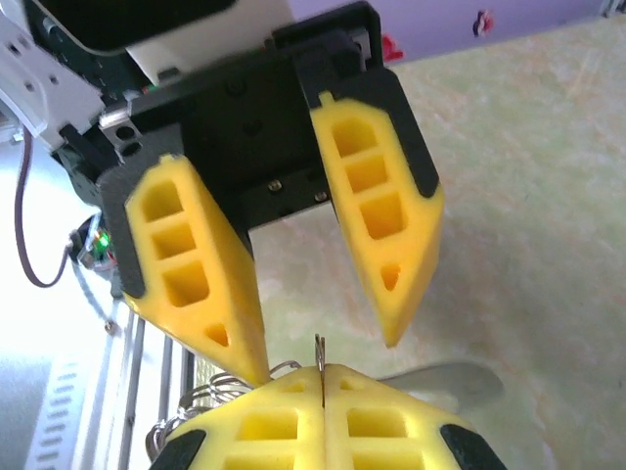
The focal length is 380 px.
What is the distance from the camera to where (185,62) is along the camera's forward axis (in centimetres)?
12.2

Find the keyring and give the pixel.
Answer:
[320,352]

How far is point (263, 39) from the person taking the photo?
12.3 cm

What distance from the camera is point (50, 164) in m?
0.568

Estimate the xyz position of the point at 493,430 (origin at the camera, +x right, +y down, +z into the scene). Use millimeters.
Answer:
(131, 143, 278)

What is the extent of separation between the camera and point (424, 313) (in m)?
0.340

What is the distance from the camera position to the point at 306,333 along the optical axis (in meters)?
0.344

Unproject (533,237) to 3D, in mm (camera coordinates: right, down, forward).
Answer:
(214, 2, 371)

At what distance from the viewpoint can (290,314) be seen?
14.08 inches

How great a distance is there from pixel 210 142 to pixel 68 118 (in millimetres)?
258

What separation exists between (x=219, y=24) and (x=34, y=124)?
0.897 ft

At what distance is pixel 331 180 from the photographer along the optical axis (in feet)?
0.329

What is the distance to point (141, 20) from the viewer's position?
9.5 cm

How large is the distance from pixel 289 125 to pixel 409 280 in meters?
0.071

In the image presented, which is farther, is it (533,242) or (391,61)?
(391,61)

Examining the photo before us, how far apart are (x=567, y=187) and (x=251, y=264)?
1.294ft

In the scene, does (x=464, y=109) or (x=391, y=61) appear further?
(x=391, y=61)

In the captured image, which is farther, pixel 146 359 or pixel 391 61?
pixel 391 61
